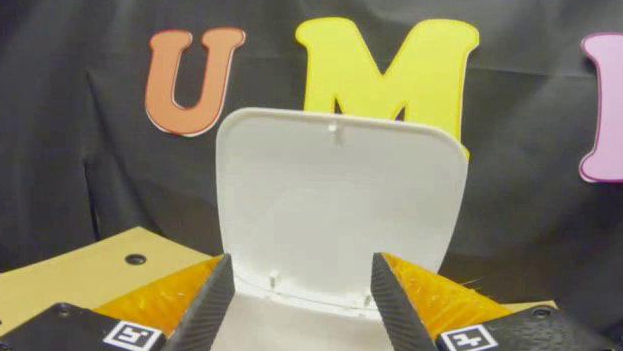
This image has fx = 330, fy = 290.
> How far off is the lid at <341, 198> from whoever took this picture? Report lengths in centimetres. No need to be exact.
24 centimetres, roughly.
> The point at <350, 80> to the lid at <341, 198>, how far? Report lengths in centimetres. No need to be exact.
It's about 39 centimetres.
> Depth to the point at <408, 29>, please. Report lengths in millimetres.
About 496 millimetres from the camera.
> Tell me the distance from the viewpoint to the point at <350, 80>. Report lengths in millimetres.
Roughly 564 millimetres.
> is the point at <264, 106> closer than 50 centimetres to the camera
no
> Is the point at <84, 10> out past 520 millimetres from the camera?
yes
